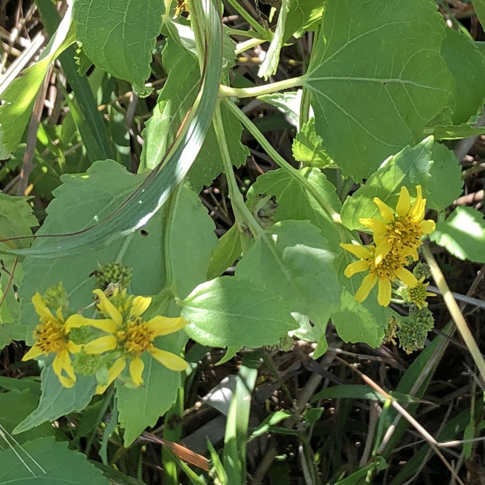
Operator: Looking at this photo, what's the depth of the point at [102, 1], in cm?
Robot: Around 36.3 cm
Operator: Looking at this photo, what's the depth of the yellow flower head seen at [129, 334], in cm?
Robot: Around 34.4 cm
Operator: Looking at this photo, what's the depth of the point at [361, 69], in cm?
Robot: Around 40.1 cm
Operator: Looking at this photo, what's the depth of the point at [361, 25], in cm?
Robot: Around 39.1 cm
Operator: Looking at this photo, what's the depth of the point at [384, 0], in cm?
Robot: Around 38.7 cm
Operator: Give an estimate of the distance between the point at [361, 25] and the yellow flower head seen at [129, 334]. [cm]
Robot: Around 15.2 cm
